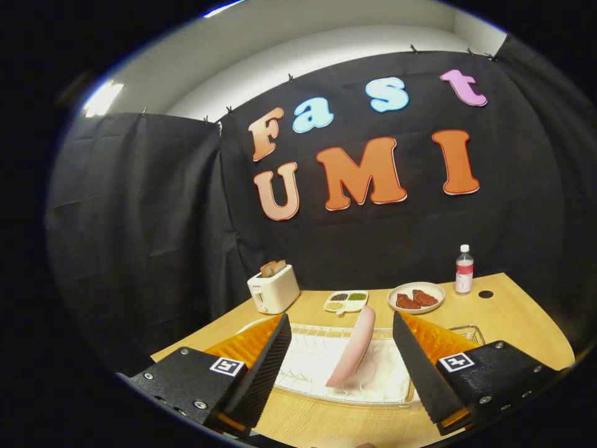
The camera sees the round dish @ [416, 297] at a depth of 535 millimeters.
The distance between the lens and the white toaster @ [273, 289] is 660 millimeters.
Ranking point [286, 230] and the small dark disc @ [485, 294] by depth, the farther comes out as point [286, 230].
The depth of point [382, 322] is 479 millimeters.
